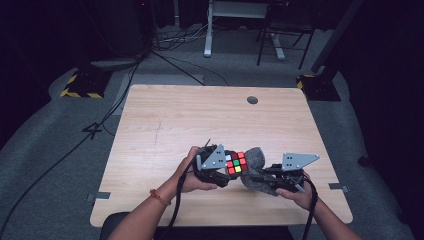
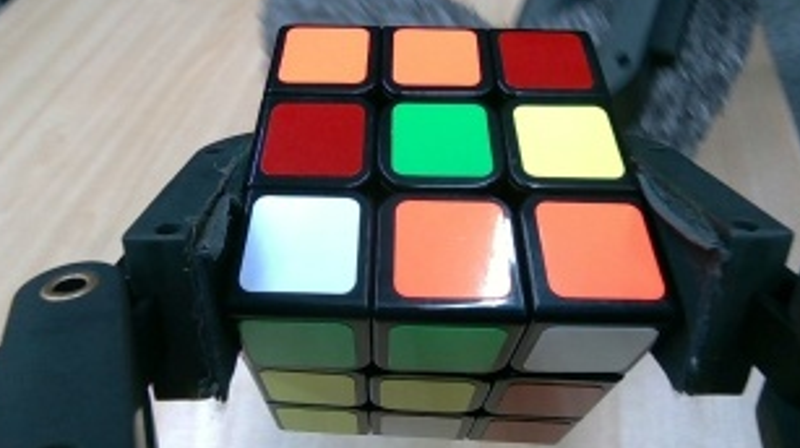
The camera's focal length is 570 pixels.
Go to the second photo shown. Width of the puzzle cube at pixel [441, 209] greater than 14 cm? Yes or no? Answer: No
